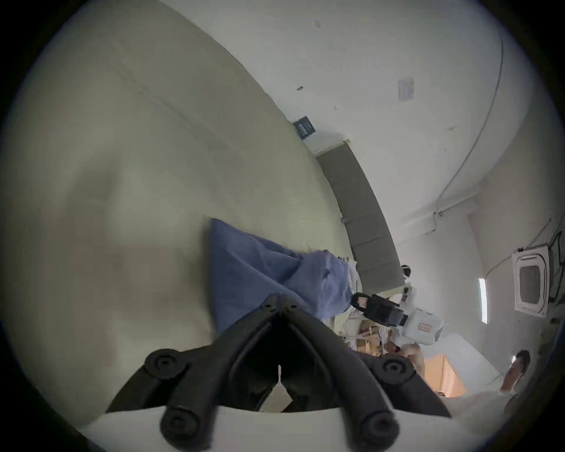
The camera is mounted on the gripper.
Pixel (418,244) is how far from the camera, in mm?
4363 mm
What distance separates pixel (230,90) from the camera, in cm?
29.6 cm
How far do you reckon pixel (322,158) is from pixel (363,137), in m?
0.473 m
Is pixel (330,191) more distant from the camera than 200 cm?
no
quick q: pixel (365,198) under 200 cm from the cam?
yes
